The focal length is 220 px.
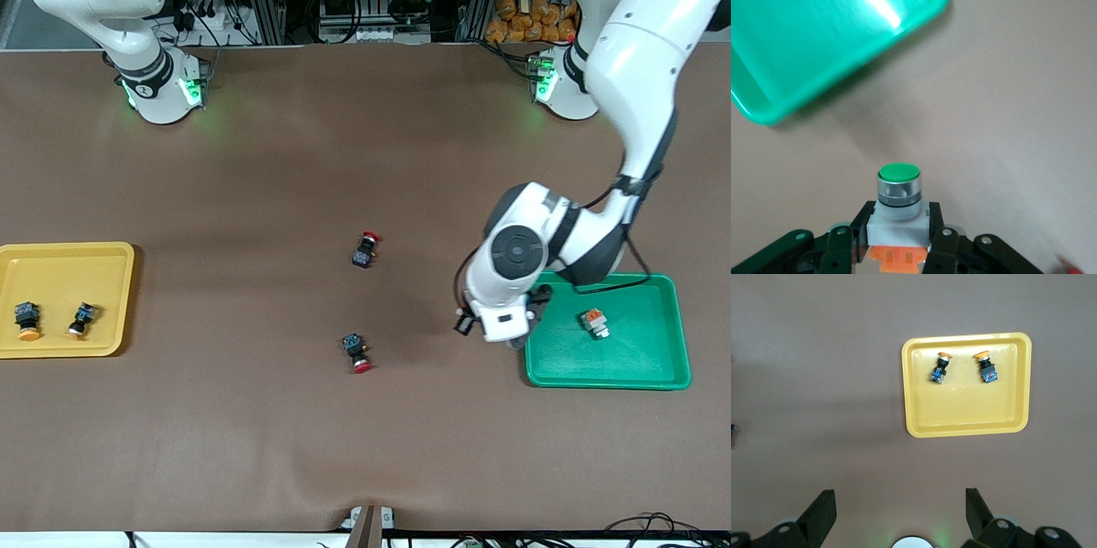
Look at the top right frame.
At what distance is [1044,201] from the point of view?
25.5 centimetres

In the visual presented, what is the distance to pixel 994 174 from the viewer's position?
25.3 cm

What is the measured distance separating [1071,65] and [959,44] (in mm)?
117

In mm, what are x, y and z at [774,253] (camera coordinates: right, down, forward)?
(-62, 50, 96)

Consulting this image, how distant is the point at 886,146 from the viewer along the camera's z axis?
0.256m

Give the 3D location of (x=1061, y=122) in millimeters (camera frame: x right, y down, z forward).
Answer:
(157, -18, 237)

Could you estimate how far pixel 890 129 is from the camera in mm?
252

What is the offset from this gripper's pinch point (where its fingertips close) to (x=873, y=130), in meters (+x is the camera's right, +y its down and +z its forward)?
(-0.038, -0.073, 0.089)

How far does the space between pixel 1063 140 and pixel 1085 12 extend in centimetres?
12.8

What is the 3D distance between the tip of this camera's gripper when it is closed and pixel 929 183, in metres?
0.100

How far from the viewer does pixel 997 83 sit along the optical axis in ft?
0.770

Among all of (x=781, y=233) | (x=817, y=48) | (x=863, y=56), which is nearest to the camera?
(x=863, y=56)

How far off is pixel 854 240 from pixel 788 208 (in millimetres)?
215

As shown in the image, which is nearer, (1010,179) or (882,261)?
(882,261)

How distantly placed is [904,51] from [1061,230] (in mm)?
274

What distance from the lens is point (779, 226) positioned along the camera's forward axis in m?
0.285

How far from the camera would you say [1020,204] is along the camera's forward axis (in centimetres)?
25.8

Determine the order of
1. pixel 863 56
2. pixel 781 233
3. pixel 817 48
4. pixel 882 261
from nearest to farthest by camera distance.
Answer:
pixel 882 261 → pixel 863 56 → pixel 817 48 → pixel 781 233

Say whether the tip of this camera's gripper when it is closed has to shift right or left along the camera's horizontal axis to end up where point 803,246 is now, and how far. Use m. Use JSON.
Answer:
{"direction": "left", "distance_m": 0.042}

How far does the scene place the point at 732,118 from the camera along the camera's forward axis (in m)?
0.262

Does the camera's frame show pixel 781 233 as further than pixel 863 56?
Yes

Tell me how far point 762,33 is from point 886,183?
0.239 meters

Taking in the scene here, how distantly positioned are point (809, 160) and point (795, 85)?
0.087 m

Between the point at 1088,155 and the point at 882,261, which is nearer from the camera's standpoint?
the point at 882,261

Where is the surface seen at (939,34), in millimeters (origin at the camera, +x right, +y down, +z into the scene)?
(24, -109, 229)

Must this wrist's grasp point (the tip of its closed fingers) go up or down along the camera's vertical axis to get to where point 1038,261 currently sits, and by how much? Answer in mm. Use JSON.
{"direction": "down", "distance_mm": 88}

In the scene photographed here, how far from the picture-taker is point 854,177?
0.265 m
